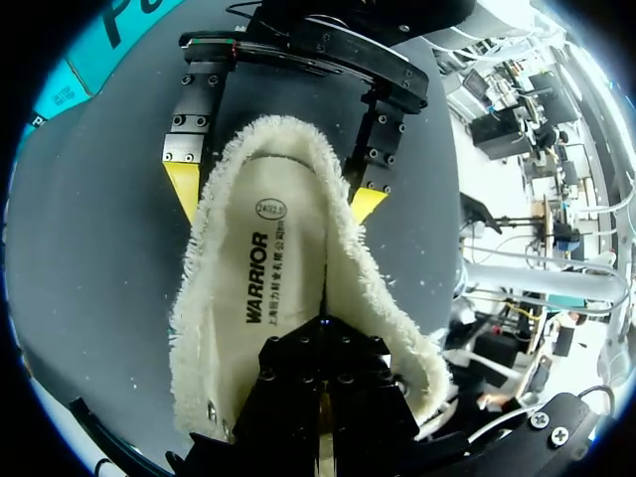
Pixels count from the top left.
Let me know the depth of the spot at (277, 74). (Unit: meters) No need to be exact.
0.13 m.
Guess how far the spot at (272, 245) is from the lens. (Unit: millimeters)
113 mm.
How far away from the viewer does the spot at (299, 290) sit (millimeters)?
118 mm.
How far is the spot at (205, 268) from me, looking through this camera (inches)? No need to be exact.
3 in.
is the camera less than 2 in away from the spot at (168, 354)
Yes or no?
No.
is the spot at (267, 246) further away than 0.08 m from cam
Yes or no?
Yes.
